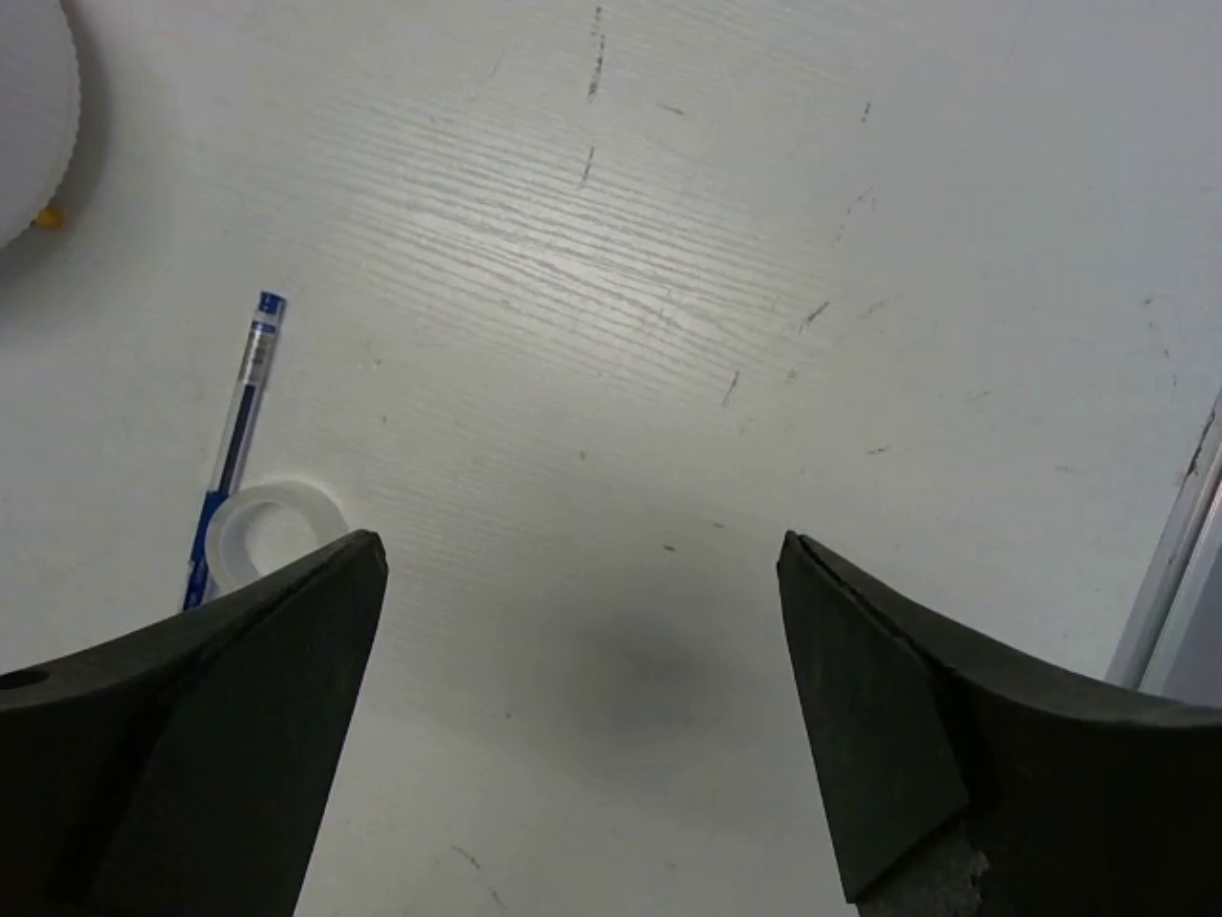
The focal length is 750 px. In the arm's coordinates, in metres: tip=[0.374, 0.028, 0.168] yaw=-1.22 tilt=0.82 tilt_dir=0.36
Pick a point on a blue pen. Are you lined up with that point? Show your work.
Blue pen: pixel (264, 325)
Going straight down, the gripper lands at: (601, 486)
Error right in the picture ≈ -0.135 m
Error up in the picture ≈ 0.064 m
Picture right, in the arm's axes = (cos(yaw), sin(yaw)) = (cos(-1.22), sin(-1.22)) = (0.344, -0.939)
Picture up, in the arm's axes = (-sin(yaw), cos(yaw)) = (0.939, 0.344)
Move = error right × picture right + error up × picture up = -0.135 × (0.344, -0.939) + 0.064 × (0.939, 0.344) = (0.014, 0.149) m
New position = tip + move = (0.374, 0.028) + (0.014, 0.149) = (0.388, 0.177) m
Distance to move = √(0.014² + 0.149²) = 0.150 m
Lined up (within 0.02 m)? 0.150 ≥ 0.02, so no
